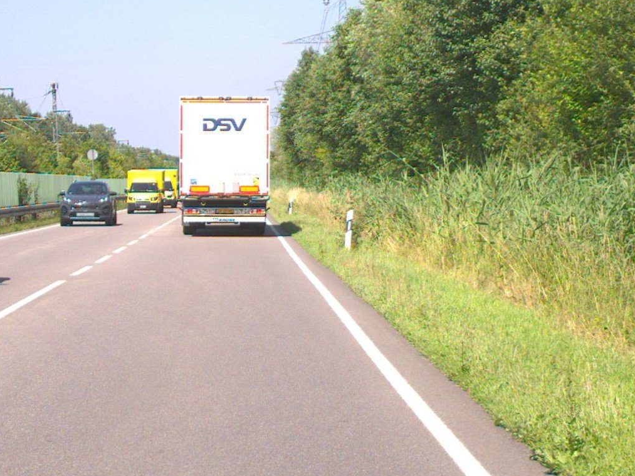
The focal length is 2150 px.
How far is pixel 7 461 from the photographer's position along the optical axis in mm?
11738

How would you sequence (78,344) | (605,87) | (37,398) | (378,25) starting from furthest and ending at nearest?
(378,25), (605,87), (78,344), (37,398)

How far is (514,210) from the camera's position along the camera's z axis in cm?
2890

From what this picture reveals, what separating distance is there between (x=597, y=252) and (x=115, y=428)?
42.3 ft

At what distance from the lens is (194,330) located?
22.0m

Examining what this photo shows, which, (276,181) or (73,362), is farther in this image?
(276,181)

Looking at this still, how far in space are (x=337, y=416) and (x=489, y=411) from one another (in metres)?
1.05

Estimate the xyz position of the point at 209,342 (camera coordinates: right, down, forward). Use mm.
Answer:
(-1021, 985, 20211)

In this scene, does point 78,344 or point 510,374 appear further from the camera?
point 78,344

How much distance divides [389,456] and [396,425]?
1578 mm

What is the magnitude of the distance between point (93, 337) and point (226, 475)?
9.78 m

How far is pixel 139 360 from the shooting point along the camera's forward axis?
18521 mm

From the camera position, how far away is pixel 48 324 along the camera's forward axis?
2275cm

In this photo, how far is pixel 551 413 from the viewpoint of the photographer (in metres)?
13.3

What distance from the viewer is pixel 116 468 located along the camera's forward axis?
11519mm

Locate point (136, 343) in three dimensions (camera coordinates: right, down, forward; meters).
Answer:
(-1.70, 0.98, 20.09)

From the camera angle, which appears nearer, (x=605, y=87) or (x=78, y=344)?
(x=78, y=344)

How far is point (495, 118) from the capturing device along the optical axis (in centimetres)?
5524

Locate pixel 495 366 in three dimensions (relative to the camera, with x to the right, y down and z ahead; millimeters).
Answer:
(1375, 985, 16660)

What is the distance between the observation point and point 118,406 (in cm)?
1470

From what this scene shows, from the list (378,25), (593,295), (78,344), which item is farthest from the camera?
(378,25)

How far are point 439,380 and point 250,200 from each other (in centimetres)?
4681

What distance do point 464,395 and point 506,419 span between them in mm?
1806
